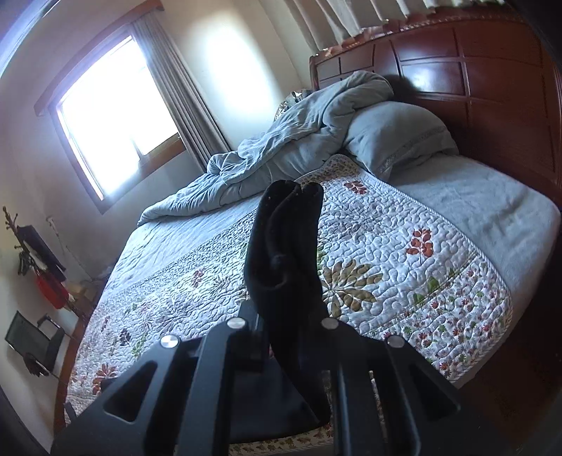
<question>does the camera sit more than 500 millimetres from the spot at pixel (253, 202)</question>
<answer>yes</answer>
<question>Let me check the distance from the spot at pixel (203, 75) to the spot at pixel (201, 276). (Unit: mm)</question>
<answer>1942</answer>
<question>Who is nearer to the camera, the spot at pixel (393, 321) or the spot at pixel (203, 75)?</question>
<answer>spot at pixel (393, 321)</answer>
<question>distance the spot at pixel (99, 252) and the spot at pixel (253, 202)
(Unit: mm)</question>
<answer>2530</answer>
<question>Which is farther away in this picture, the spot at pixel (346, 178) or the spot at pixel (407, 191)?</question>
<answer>spot at pixel (346, 178)</answer>
